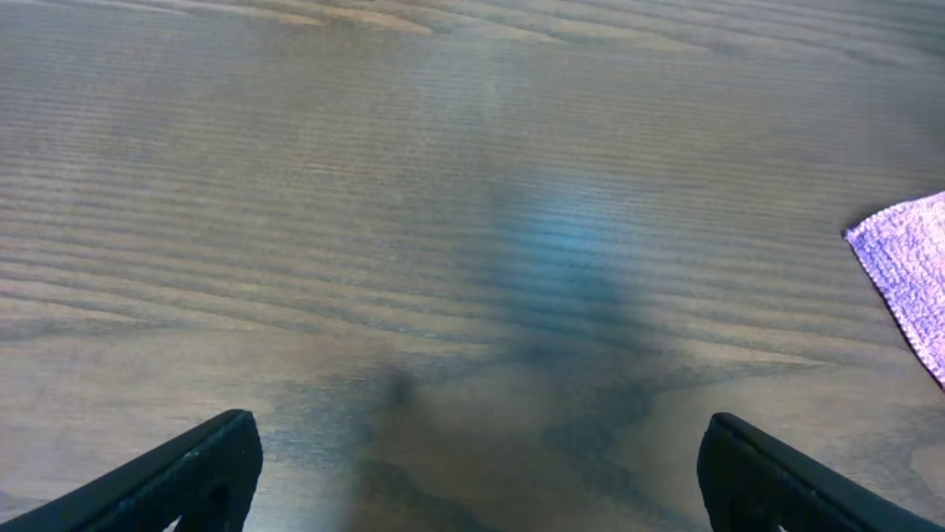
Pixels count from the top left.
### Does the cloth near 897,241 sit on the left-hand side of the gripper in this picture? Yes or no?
no

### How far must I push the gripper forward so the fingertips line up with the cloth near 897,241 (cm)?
roughly 13.0 centimetres

